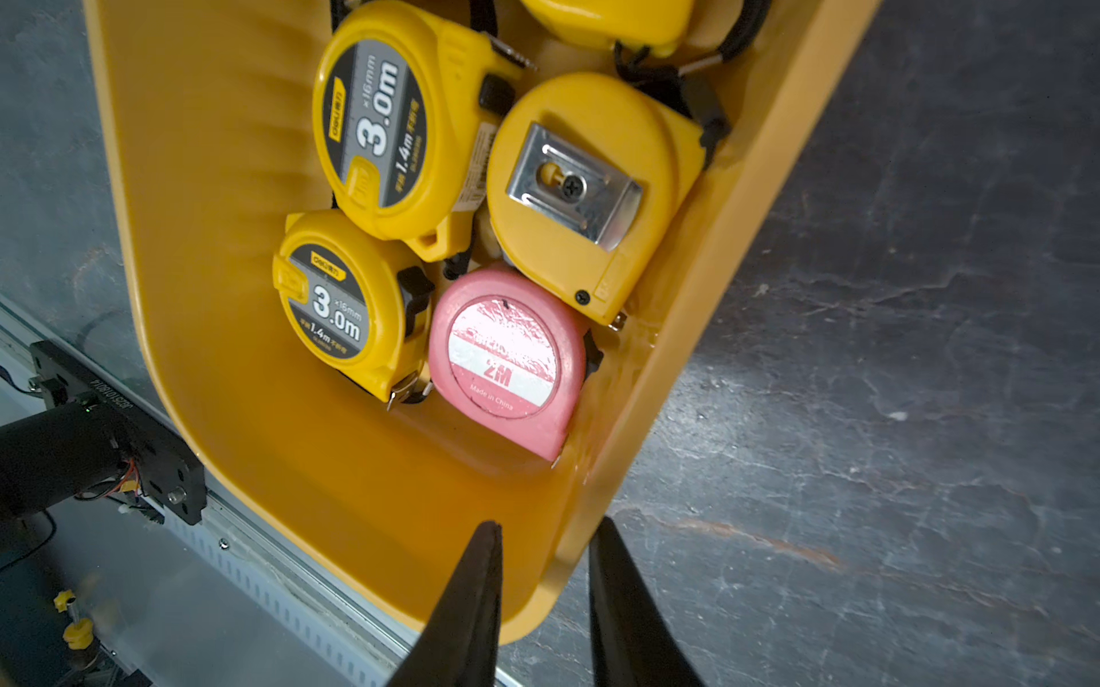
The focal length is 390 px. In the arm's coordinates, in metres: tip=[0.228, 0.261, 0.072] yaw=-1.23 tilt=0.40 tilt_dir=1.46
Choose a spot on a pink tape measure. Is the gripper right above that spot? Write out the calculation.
Pink tape measure: at (506, 356)
Where the gripper would land: (545, 554)
Gap right in the picture: about -0.030 m
Gap up in the picture: about 0.031 m
Picture right, in the arm's axes = (cos(yaw), sin(yaw)) = (cos(-1.23), sin(-1.23)) = (0.334, -0.942)
Picture up, in the arm's axes = (-sin(yaw), cos(yaw)) = (0.942, 0.334)
Move = gap right * picture right + gap up * picture up = -0.030 * (0.334, -0.942) + 0.031 * (0.942, 0.334) = (0.019, 0.039) m
New position = tip + move = (0.228, 0.261) + (0.019, 0.039) = (0.247, 0.300) m
Distance to move = sqrt(0.019^2 + 0.039^2) = 0.043 m
Lined up (within 0.02 m)? 0.043 >= 0.02, so no
